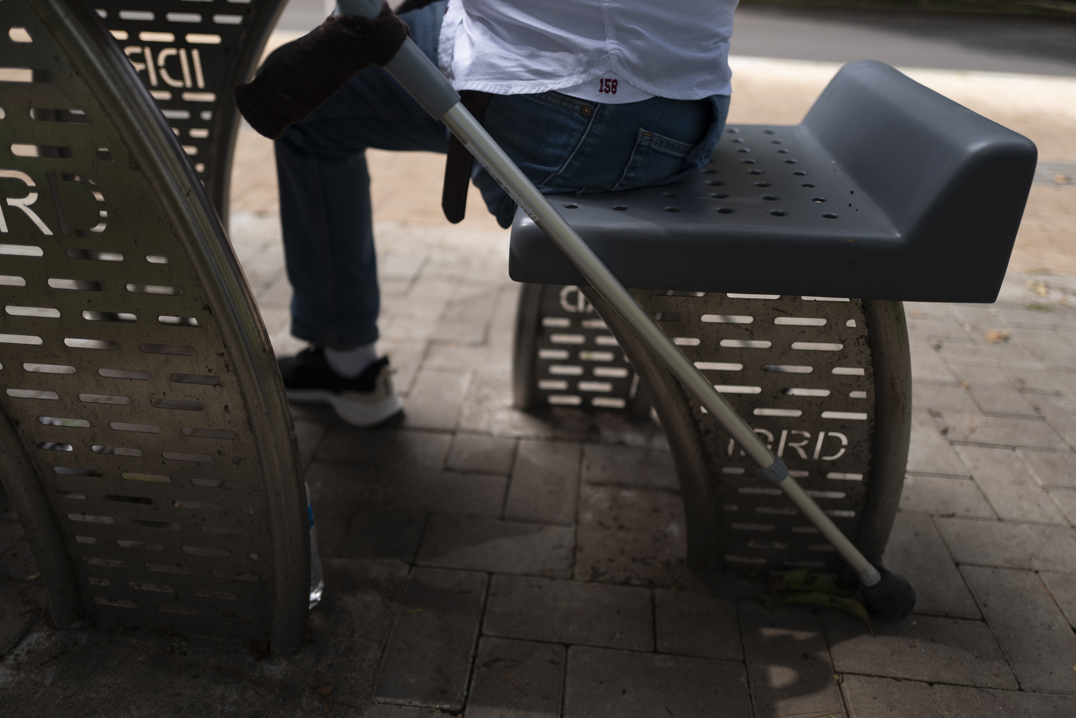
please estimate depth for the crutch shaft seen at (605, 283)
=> 98.4 cm
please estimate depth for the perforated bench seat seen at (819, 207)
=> 105.8 cm
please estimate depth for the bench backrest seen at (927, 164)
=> 99.9 cm
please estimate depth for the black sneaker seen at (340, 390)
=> 158.1 cm
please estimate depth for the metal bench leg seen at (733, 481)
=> 123.6 cm
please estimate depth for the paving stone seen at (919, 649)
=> 119.5 cm
